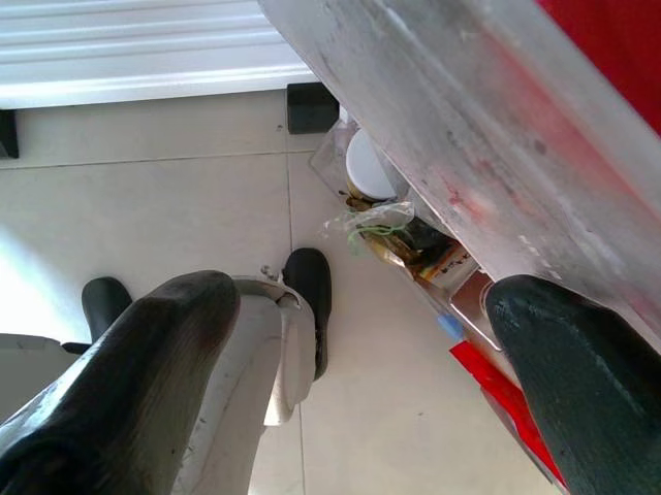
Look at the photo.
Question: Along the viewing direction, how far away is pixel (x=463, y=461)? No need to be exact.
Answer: 0.63 metres

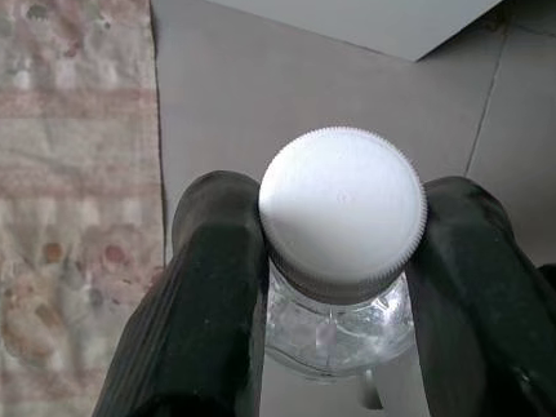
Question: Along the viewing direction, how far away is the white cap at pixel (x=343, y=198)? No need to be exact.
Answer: 0.08 metres

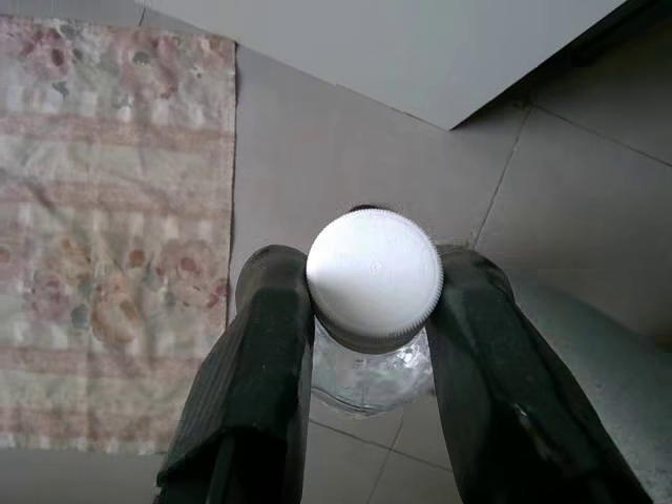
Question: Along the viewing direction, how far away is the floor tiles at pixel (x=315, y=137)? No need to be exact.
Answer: 0.63 metres

